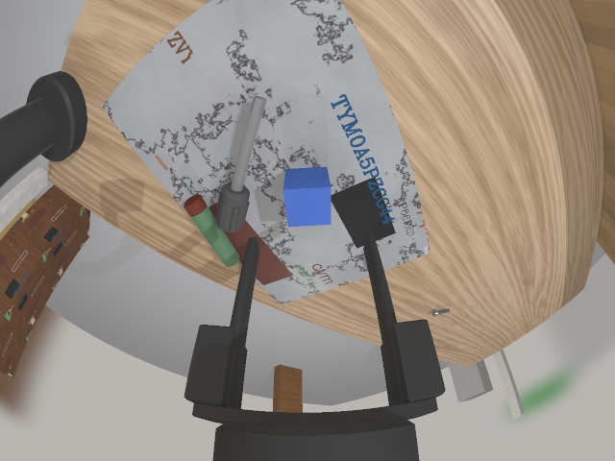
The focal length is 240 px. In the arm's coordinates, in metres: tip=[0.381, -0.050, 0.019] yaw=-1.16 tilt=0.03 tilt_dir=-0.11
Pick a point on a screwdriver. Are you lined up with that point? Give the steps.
Screwdriver: pixel (235, 191)
Spot straight below the gripper: (309, 208)
Error right in the image ≈ -0.056 m
Error up in the image ≈ 0.008 m
Image right, in the arm's axes = (cos(yaw), sin(yaw)) = (cos(-1.16), sin(-1.16)) = (0.399, -0.917)
Image up, in the arm's axes = (-sin(yaw), cos(yaw)) = (0.917, 0.399)
Move = error right × image right + error up × image up = -0.056 × (0.399, -0.917) + 0.008 × (0.917, 0.399) = (-0.015, 0.055) m
Target = tip + move = (0.381, -0.050) + (-0.015, 0.055) = (0.366, 0.005) m
Distance to move = √((-0.015)² + 0.055²) = 0.057 m
Lined up (within 0.02 m)? 0.057 ≥ 0.02, so no
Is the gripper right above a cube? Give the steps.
Cube: pixel (307, 197)
Spot straight below the gripper: (309, 208)
Error right in the image ≈ -0.001 m
Error up in the image ≈ 0.009 m
Image right, in the arm's axes = (cos(yaw), sin(yaw)) = (cos(-1.16), sin(-1.16)) = (0.399, -0.917)
Image up, in the arm's axes = (-sin(yaw), cos(yaw)) = (0.917, 0.399)
Move = error right × image right + error up × image up = -0.001 × (0.399, -0.917) + 0.009 × (0.917, 0.399) = (0.008, 0.005) m
Target = tip + move = (0.381, -0.050) + (0.008, 0.005) = (0.389, -0.045) m
Distance to move = √(0.008² + 0.005²) = 0.009 m
Lined up (within 0.02 m)? 0.009 < 0.02, so yes
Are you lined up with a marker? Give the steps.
Marker: pixel (212, 232)
Spot straight below the gripper: (309, 208)
Error right in the image ≈ -0.087 m
Error up in the image ≈ -0.033 m
Image right, in the arm's axes = (cos(yaw), sin(yaw)) = (cos(-1.16), sin(-1.16)) = (0.399, -0.917)
Image up, in the arm's axes = (-sin(yaw), cos(yaw)) = (0.917, 0.399)
Move = error right × image right + error up × image up = -0.087 × (0.399, -0.917) + (-0.033) × (0.917, 0.399) = (-0.065, 0.067) m
Target = tip + move = (0.381, -0.050) + (-0.065, 0.067) = (0.316, 0.017) m
Distance to move = √((-0.065)² + 0.067²) = 0.093 m
Lined up (within 0.02 m)? 0.093 ≥ 0.02, so no
